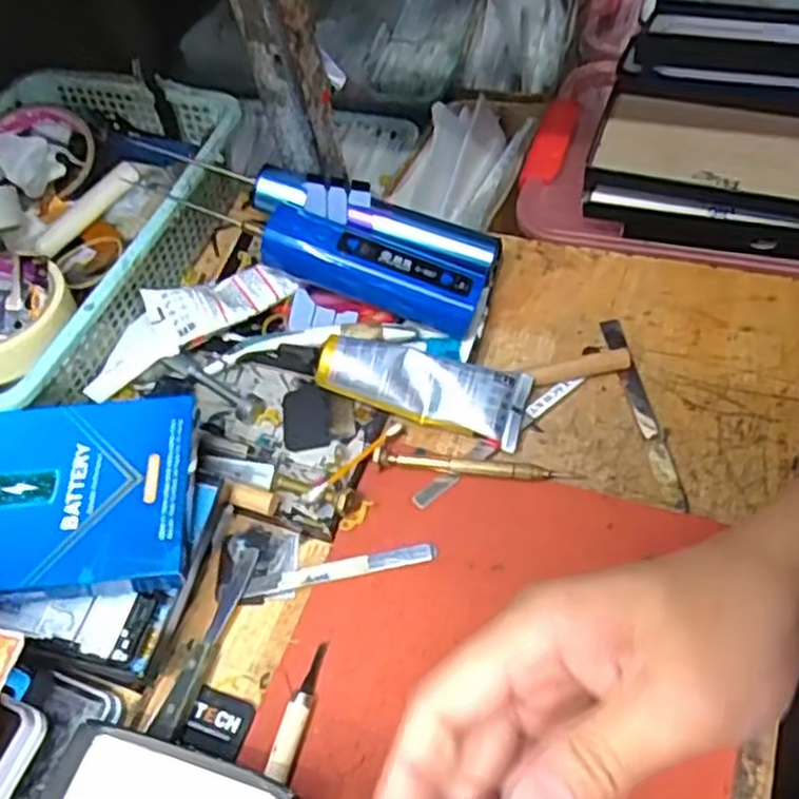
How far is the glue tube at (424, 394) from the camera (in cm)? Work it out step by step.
Opposite edges: (317, 362), (524, 414)
Actual span across the line of sight ≈ 12.0 cm
Apparent span = √((524 − 317)² + (414 − 362)²) = 213 px
Focal length ≈ 790 px
Distance = focal length × actual span / apparent span = 790 × 12.0 / 213 = 44.5 cm
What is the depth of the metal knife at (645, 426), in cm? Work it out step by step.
Opposite edges: (608, 319), (680, 511)
Actual span across the line of sight ≈ 11.4 cm
Apparent span = √((680 − 608)² + (511 − 319)²) = 205 px
Distance = focal length × actual span / apparent span = 790 × 11.4 / 205 = 43.9 cm
